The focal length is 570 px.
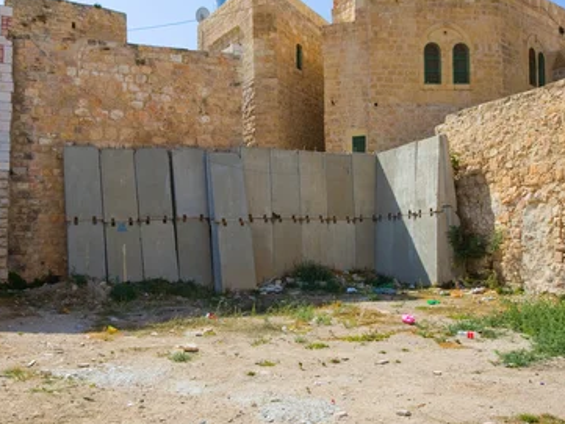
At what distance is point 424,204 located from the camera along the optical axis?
1189 cm

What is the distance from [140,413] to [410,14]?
15690 mm

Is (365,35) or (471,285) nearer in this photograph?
(471,285)

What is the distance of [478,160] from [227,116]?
6.02m

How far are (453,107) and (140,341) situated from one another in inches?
523

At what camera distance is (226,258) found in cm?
1131

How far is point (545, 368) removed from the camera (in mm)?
5651

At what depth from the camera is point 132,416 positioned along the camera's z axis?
406 cm

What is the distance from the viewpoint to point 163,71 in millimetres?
13675

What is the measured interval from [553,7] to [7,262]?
18870mm

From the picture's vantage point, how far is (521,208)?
420 inches

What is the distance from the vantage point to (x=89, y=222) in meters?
11.1

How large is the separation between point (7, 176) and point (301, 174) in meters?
6.42

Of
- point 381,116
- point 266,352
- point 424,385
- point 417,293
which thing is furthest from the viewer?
point 381,116

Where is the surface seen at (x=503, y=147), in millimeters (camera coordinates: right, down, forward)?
(4002, -1171, 11081)

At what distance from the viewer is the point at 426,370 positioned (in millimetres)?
5629

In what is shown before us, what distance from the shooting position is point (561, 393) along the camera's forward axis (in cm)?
483

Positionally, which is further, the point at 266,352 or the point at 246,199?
the point at 246,199

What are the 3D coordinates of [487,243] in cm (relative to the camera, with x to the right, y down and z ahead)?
(384, 60, 1136)

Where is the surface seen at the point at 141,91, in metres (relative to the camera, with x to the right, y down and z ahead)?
(-3.38, -2.89, 13.36)

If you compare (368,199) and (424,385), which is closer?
(424,385)

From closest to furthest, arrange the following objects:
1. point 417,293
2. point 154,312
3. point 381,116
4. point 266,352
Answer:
point 266,352
point 154,312
point 417,293
point 381,116

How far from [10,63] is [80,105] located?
1.73 metres
